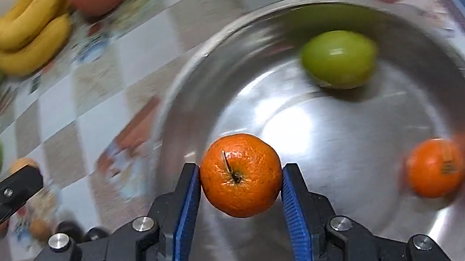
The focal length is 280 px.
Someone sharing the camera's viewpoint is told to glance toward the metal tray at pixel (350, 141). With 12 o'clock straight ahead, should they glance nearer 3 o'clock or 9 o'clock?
3 o'clock

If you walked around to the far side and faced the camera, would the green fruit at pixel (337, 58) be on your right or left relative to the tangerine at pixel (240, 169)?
left

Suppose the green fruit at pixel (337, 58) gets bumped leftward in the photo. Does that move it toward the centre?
yes

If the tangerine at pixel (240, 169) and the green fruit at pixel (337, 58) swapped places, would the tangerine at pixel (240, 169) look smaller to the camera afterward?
yes

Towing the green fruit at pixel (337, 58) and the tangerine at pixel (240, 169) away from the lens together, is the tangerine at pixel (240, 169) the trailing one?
yes

